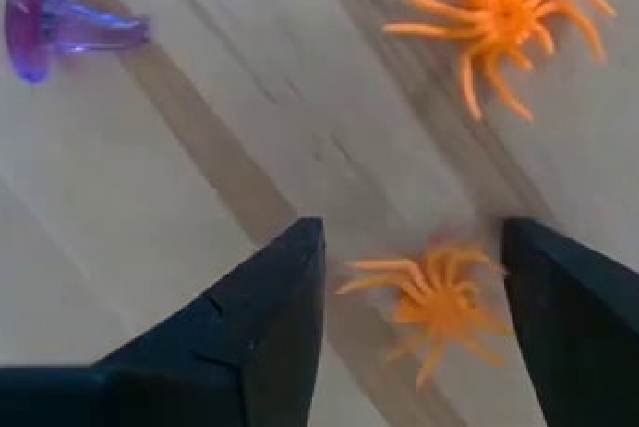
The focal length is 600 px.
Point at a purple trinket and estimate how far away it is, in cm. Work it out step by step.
Location: (54, 24)
Opposite edges: (31, 82), (83, 1)
Size in the image = sqrt((83 - 31)^2 + (82 - 1)^2) = 96 px
True size ≈ 1.8 cm
Distance = focal length * true size / size in the image = 600 * 1.8 / 96 = 11.2 cm
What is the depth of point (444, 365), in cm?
12.4
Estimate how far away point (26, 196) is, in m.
0.13
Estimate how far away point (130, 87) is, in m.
0.12
